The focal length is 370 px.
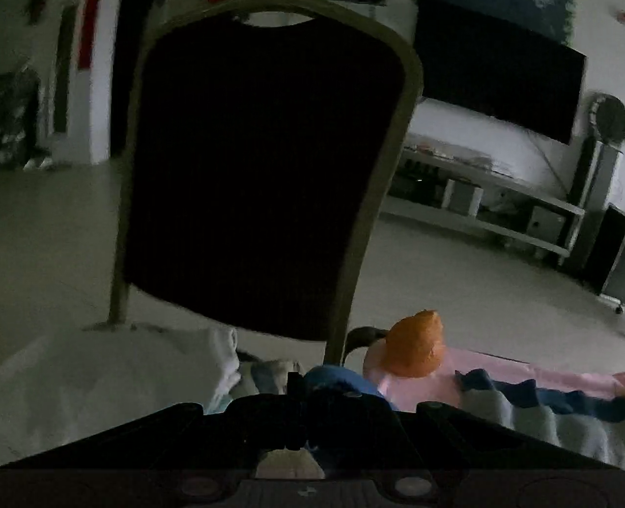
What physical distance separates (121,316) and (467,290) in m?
1.580

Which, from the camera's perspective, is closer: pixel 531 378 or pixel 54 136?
pixel 531 378

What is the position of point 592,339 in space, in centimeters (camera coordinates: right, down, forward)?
(144.7, 39.0, 144.7)

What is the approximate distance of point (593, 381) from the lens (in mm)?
555

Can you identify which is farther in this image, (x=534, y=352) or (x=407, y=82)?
(x=534, y=352)

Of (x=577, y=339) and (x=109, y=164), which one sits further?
(x=109, y=164)

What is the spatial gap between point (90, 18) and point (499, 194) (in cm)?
364.6

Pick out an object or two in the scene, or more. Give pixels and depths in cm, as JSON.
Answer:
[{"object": "dark chair", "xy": [257, 168], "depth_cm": 43.8}, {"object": "black television", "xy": [497, 74], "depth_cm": 190.9}]

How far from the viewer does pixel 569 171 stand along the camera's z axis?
203.8 centimetres

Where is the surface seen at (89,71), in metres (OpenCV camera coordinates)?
(-1.945, -1.684, 2.524)

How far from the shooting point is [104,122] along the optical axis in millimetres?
2834

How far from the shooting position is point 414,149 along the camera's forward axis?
7.091 ft

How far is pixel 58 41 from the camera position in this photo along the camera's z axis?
244.1 centimetres

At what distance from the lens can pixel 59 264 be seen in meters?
1.472

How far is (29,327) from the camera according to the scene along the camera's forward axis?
1.066m

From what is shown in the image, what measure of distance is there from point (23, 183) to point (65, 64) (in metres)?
1.182

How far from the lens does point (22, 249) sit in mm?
1534

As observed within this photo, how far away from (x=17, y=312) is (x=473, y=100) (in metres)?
2.652
